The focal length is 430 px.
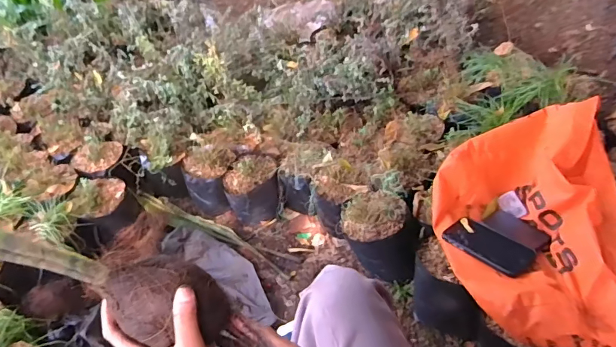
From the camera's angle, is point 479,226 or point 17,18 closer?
point 479,226

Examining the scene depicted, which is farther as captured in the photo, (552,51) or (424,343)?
(552,51)

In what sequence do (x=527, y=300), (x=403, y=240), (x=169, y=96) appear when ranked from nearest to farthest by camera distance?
(x=527, y=300), (x=403, y=240), (x=169, y=96)

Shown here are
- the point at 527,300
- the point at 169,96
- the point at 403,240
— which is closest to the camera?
the point at 527,300

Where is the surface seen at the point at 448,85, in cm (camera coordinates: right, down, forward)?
(36.7, -22.8, 116.1)

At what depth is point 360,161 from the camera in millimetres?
1102

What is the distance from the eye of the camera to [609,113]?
99.2 centimetres

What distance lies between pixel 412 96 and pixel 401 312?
2.024 feet

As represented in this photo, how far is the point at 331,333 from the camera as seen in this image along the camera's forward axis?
0.51 m

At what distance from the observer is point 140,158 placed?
1.23 m

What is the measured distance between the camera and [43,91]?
1393 mm

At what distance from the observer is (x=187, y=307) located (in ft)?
1.11

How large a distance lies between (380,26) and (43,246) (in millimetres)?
1248

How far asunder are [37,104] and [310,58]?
902mm

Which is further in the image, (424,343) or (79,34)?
(79,34)

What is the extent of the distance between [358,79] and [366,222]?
1.482ft

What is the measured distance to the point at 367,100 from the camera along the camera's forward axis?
1.27 metres

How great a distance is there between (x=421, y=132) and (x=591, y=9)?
0.65 m

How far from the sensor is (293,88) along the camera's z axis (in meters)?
1.24

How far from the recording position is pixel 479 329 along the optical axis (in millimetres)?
776

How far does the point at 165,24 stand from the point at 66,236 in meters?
0.91

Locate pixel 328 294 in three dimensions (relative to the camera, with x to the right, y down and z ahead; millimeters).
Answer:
(24, 149, 528)

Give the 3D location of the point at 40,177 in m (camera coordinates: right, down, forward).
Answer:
(-0.721, 0.010, 1.136)
